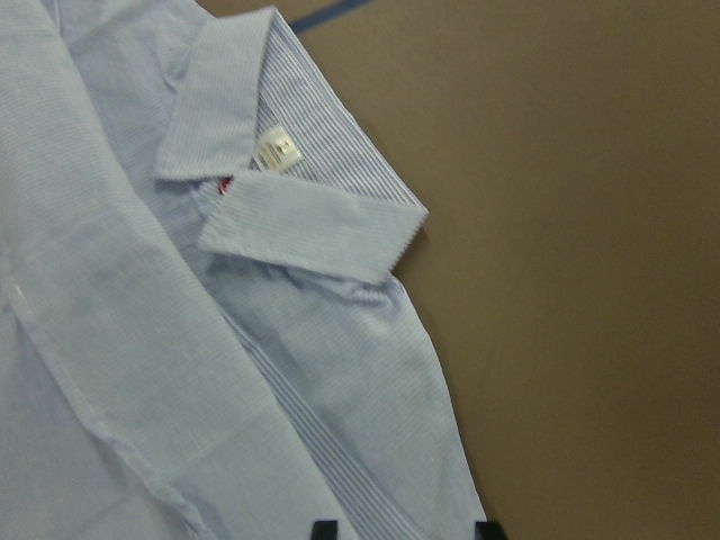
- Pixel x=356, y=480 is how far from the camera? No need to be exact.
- 10 inches
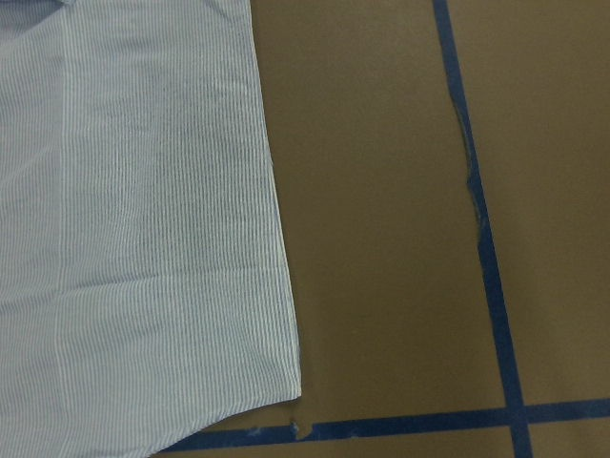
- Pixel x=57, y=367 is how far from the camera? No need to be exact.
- 11 inches
